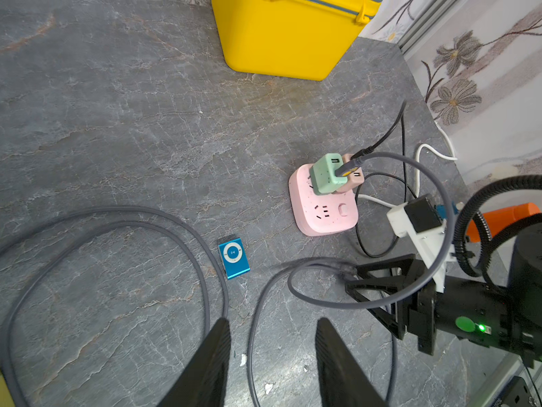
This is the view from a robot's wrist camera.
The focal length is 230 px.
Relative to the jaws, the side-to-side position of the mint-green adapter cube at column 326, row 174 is 7.4 centimeters right.
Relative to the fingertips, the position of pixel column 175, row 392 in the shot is lower.
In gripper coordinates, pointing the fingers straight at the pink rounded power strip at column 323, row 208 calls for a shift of 7.7 centimeters right and 6.7 centimeters down.
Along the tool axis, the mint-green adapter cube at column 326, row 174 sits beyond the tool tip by 21.5 centimeters.
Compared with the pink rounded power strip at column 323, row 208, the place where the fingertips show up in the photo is lower.
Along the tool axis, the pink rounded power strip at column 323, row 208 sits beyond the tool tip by 22.2 centimeters.
